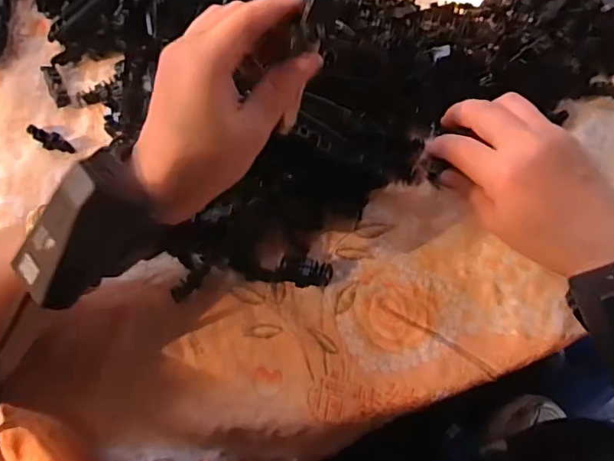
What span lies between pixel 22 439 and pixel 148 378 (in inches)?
4.44

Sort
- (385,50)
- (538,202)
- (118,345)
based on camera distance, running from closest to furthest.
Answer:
1. (538,202)
2. (118,345)
3. (385,50)

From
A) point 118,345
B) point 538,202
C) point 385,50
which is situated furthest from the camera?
point 385,50

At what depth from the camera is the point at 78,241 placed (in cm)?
21.4

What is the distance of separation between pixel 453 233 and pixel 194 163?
0.192 meters

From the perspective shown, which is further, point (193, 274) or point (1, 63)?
point (1, 63)

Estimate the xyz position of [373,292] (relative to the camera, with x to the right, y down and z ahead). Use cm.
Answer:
(4.5, 4.2, 33.6)

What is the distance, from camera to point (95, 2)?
36.0cm

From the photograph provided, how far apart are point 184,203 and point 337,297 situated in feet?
0.416

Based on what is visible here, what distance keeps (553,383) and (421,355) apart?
0.579 metres

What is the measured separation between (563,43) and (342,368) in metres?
0.282

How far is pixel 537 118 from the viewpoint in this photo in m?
0.299

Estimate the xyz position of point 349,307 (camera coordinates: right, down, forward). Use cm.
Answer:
(2.8, 5.1, 33.2)

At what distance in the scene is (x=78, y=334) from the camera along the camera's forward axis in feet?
1.035

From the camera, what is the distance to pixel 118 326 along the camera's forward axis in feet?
1.058

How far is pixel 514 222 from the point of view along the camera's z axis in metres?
0.296

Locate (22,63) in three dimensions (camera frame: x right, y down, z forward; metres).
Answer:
(-0.211, -0.124, 0.369)

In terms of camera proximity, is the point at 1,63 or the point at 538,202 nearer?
the point at 538,202

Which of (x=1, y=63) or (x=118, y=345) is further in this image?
(x=1, y=63)

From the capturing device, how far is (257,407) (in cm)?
31.8

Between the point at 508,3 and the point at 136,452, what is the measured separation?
0.407m

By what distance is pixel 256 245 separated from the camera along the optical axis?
340 millimetres

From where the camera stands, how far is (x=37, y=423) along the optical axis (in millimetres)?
340
